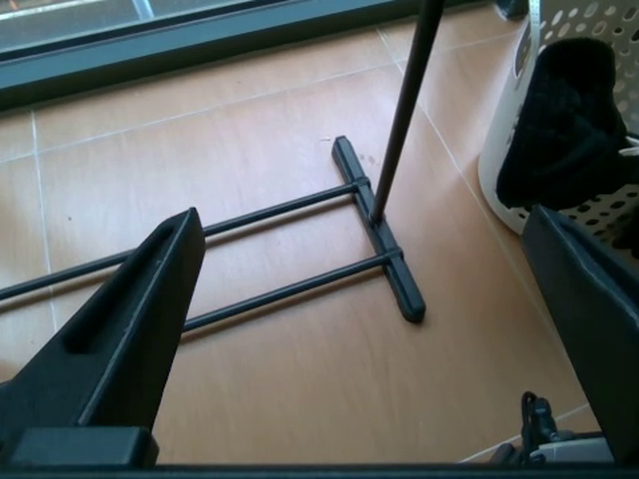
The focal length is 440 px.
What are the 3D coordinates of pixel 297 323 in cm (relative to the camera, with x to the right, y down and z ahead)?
(-3.4, 13.1, 68.1)

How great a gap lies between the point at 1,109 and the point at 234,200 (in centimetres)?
48.1

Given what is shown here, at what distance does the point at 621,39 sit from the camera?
2.356ft

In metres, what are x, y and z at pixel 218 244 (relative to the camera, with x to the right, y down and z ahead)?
(-0.167, 0.007, 0.732)

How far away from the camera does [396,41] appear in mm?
931

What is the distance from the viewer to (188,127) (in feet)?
2.682

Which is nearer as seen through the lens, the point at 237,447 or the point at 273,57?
the point at 237,447

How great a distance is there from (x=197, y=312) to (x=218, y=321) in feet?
0.127

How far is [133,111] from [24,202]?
24.9 cm

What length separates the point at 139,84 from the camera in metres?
0.859

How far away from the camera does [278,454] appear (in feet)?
2.029

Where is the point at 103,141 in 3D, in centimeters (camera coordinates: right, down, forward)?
(-39.2, -17.9, 80.0)

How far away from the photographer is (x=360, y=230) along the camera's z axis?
74.7 centimetres

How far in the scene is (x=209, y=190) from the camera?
76.3 cm

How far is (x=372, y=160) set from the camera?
0.796 metres

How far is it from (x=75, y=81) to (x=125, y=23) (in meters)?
0.161

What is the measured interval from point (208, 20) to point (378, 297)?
2.096ft

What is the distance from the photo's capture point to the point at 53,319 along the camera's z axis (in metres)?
0.677

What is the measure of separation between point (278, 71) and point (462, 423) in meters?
0.731
